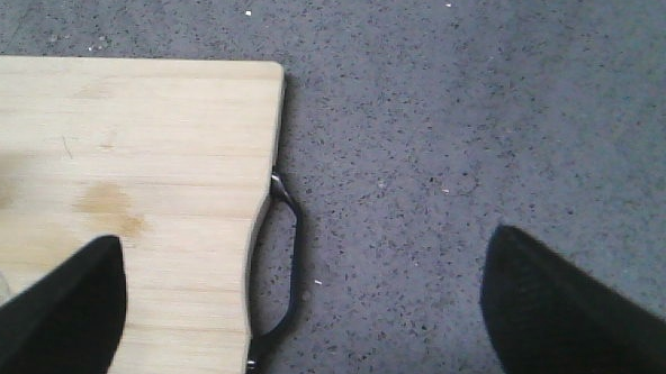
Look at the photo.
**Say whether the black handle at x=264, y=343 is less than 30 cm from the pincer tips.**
Yes

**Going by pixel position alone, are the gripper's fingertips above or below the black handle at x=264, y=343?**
Above

